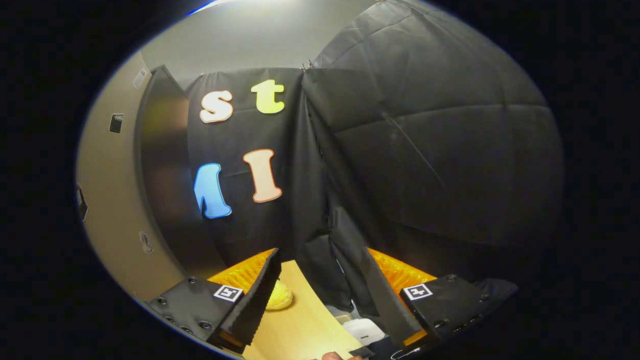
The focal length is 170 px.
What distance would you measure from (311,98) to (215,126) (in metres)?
0.542

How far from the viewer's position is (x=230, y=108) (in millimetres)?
704

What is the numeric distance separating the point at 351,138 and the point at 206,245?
0.674 metres

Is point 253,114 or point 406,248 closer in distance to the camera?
point 406,248

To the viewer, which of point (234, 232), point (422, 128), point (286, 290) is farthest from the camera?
point (234, 232)

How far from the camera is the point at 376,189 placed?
0.529 m

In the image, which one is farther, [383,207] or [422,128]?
[383,207]

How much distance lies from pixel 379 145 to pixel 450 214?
11.86 inches

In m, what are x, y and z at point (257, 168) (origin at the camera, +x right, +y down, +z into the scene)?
(-0.320, -0.067, 0.789)

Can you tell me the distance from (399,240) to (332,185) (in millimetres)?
471

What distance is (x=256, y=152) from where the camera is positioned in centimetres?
78.5

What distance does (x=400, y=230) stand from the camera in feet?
1.520

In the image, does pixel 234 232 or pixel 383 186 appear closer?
pixel 383 186

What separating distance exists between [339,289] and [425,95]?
1.225 meters

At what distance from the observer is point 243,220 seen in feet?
2.468

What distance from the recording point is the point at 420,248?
0.393 metres

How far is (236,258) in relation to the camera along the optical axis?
725mm

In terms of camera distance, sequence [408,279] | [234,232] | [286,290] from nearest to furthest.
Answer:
[408,279] < [286,290] < [234,232]

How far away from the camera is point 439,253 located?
32.7 cm

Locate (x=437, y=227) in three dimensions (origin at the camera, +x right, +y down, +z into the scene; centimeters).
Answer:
(30.6, 14.0, 33.0)

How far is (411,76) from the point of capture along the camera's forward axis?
279 millimetres

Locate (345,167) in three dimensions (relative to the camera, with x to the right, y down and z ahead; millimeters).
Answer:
(109, -60, 682)

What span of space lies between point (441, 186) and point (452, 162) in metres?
0.071
